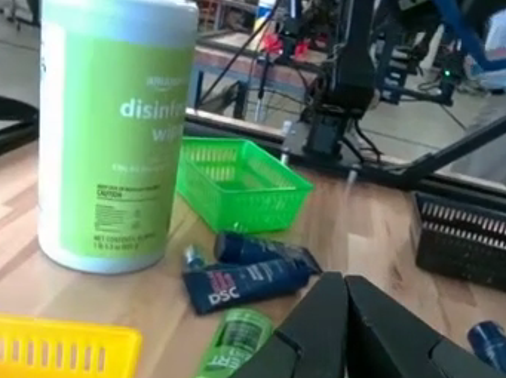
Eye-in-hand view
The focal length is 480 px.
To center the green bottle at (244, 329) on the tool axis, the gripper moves 4.8 centimetres to the left and 13.0 centimetres down.
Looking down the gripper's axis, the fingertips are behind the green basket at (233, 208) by 36.8 centimetres.
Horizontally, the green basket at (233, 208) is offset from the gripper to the left.
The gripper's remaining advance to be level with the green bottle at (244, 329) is 19.2 centimetres.
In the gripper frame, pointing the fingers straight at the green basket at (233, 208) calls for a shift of 7.7 centimetres to the left and 9.9 centimetres down.
